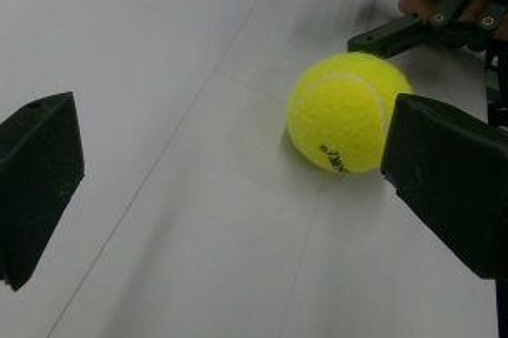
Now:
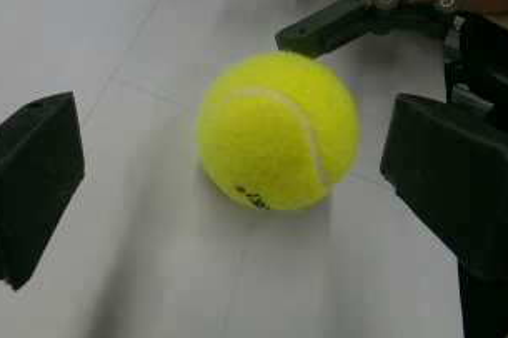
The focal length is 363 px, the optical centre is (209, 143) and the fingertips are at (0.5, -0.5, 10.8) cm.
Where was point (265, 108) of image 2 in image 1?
[349, 87]
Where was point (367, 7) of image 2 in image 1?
[422, 24]
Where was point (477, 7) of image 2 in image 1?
out of view
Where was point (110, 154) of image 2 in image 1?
[215, 124]
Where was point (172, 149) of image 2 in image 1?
[260, 125]
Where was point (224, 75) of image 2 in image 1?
[314, 66]
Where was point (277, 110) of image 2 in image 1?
[358, 89]
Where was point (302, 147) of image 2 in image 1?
[375, 116]
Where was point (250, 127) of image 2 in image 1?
[337, 99]
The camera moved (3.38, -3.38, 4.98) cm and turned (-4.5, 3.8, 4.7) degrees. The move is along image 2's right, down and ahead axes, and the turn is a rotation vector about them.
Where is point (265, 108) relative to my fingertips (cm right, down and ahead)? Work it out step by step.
Same point in image 1: (349, 87)
Lens distortion: small
Without the rotation = (349, 87) rotated by (4.5, -3.8, -4.7) degrees = (318, 49)
Disparity in y = 49 - 108 = -59 px
Pixels from centre = 49 - 143 = -94 px
Depth = (focal length × move down - pixels from centre × move ahead) / disparity = (363 × (-3.38) - (-94) × 4.98) / (-59) = (-1226.94 - (-468.12)) / (-59) = -758.82 / (-59) = 12.9 cm
Right of the camera = (x - centre x) × depth / focal length = (265 - 209) × 12.9 / 363 = 2.0 cm
Down from the camera = (y - centre y) × depth / focal length = (108 - 143) × 12.9 / 363 = -1.2 cm
From the fingertips = (right, down, depth) - fingertips = (2.0, -1.2, 12.9) - (0.5, -0.5, 10.8) = (1.5, -0.7, 2.1) cm
If I closed now, would that point be between the fingertips? no
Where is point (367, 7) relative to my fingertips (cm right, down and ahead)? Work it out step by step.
Same point in image 1: (422, 24)
Lens distortion: small
Without the rotation = (422, 24) rotated by (4.5, -3.8, -4.7) degrees = (385, -20)
Disparity in y = -20 - 7 = -27 px
Pixels from centre = -20 - 143 = -163 px
Depth = (focal length × move down - pixels from centre × move ahead) / disparity = (363 × (-3.38) - (-163) × 4.98) / (-27) = (-1226.94 - (-811.74)) / (-27) = -415.2 / (-27) = 15.4 cm
Right of the camera = (x - centre x) × depth / focal length = (367 - 209) × 15.4 / 363 = 6.7 cm
Down from the camera = (y - centre y) × depth / focal length = (7 - 143) × 15.4 / 363 = -5.8 cm
From the fingertips = (right, down, depth) - fingertips = (6.7, -5.8, 15.4) - (0.5, -0.5, 10.8) = (6.2, -5.3, 4.6) cm
If I closed now, would that point be between the fingertips? no
